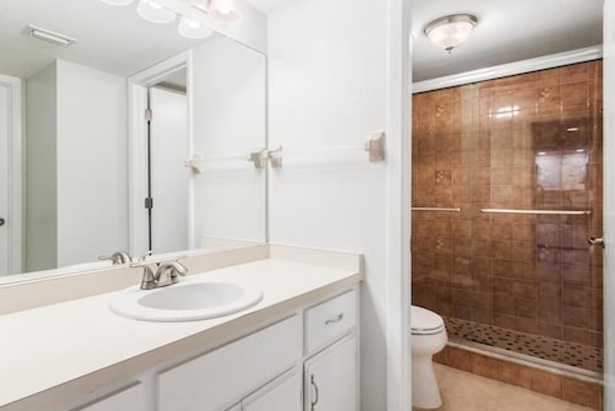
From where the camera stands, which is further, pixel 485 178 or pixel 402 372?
pixel 485 178

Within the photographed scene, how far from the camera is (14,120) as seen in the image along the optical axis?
1030mm

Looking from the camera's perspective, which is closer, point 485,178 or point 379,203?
point 379,203

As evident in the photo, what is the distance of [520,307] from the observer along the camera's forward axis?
8.43 feet

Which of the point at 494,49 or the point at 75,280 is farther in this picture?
the point at 494,49

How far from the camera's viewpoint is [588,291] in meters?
2.34

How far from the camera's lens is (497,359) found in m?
2.34

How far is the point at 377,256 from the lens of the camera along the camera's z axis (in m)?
1.54

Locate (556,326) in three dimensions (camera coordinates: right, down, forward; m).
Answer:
(1.61, 0.79, 2.43)

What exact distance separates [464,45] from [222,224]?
186cm

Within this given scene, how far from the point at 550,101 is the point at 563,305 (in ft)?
4.34

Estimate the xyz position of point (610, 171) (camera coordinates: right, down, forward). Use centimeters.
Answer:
(119, -13, 150)

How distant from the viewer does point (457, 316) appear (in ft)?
9.19

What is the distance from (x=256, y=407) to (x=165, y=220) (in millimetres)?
835

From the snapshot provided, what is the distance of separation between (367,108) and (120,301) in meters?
1.20

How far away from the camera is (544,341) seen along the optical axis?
8.03 feet

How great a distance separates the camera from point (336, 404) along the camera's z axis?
1.39m

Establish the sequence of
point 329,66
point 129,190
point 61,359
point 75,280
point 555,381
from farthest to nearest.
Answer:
point 555,381
point 329,66
point 129,190
point 75,280
point 61,359

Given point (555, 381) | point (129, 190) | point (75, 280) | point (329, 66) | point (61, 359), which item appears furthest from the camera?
point (555, 381)

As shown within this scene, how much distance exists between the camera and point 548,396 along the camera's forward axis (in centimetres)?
217

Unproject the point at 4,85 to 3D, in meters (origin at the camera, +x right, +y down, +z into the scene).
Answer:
(-0.91, -0.36, 1.01)

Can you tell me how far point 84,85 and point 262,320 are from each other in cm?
101

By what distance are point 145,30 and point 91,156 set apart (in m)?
0.56
